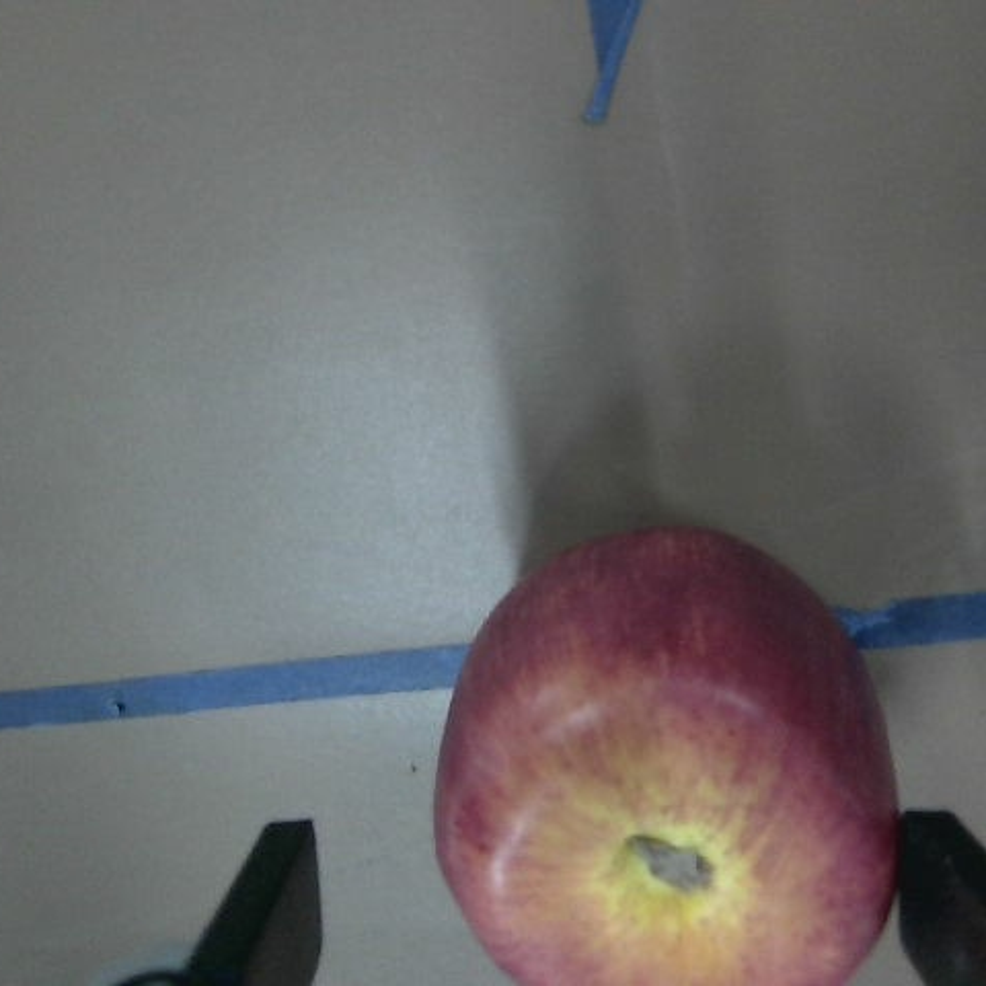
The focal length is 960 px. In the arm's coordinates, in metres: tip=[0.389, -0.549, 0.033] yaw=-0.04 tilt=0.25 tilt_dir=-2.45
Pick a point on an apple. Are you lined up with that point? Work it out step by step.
Apple: pixel (666, 806)
Where the gripper would land: (602, 837)
Offset right in the picture ≈ 0.012 m
Offset up in the picture ≈ 0.024 m
Picture right, in the arm's axes = (cos(yaw), sin(yaw)) = (cos(-0.04), sin(-0.04)) = (0.999, -0.040)
Picture up, in the arm's axes = (-sin(yaw), cos(yaw)) = (0.040, 0.999)
Move = offset right * picture right + offset up * picture up = 0.012 * (0.999, -0.040) + 0.024 * (0.040, 0.999) = (0.013, 0.023) m
Goal = tip + move = (0.389, -0.549) + (0.013, 0.023) = (0.402, -0.526) m
Length of the move = sqrt(0.013^2 + 0.023^2) = 0.026 m
Lined up (within 0.02 m)? 0.026 >= 0.02, so no
